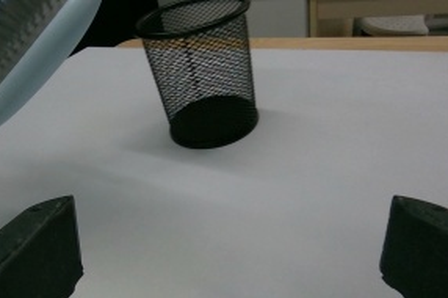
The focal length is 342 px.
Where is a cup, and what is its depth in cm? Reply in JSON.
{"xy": [204, 74], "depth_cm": 24.6}
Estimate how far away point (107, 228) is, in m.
0.238
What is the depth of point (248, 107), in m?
0.280
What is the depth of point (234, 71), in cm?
25.4
